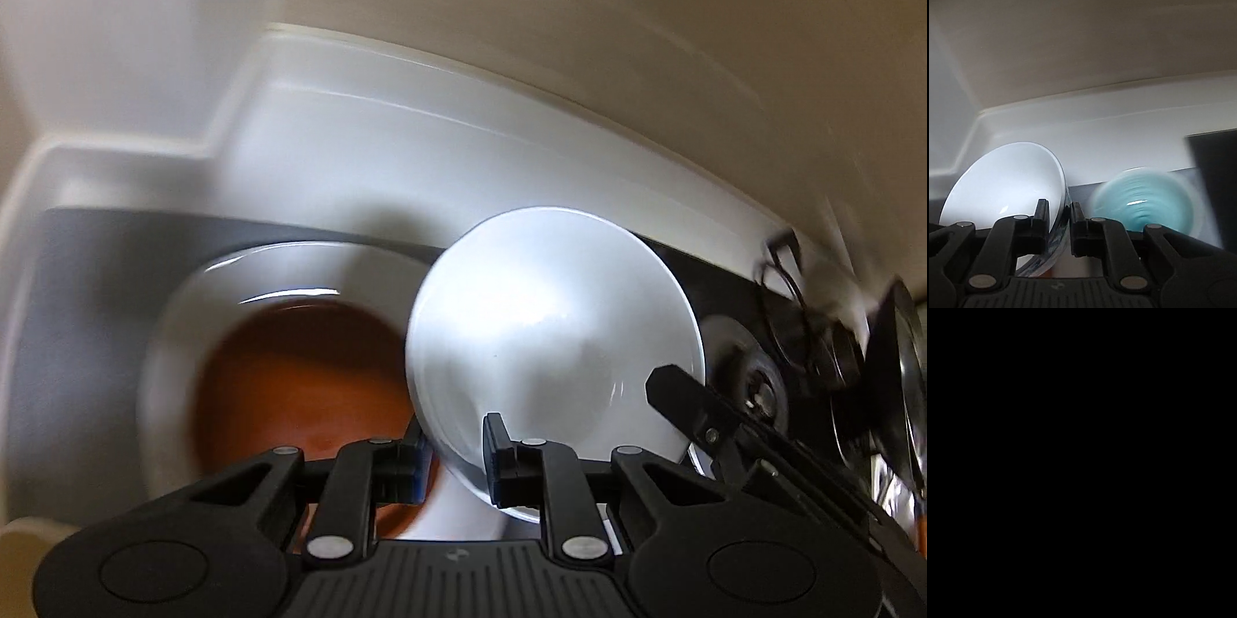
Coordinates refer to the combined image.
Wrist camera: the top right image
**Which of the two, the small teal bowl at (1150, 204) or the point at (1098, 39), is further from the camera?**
point at (1098, 39)

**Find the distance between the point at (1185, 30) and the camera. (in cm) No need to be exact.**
34

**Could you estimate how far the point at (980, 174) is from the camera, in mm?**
189

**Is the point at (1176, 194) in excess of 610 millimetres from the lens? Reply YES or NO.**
NO

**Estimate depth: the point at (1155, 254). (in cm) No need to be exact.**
8

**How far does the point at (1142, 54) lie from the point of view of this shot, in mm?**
378

